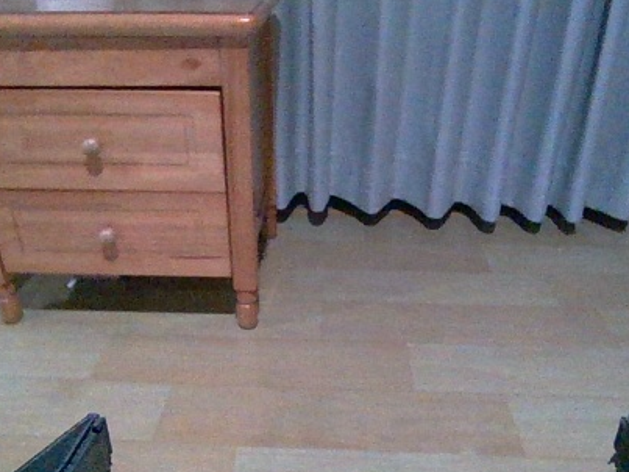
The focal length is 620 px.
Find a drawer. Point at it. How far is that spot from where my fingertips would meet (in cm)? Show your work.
Where the fingertips would meet: pixel (356, 439), depth ≈ 10.0 cm
Drawer: pixel (66, 139), depth ≈ 88.2 cm
Ahead = object depth − fingertip depth = 88.2 − 10.0 = 78.2 cm
Right of the fingertips ≈ -35.2 cm
Down from the fingertips ≈ -25.0 cm
Total distance = √(ahead² + right² + down²) = √(78.2² + (-35.2)² + (-25.0)²) = 89.3 cm
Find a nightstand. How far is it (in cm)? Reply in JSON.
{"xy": [108, 119], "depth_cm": 86.7}
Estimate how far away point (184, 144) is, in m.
0.876
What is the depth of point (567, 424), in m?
0.890
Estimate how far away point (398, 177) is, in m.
1.335
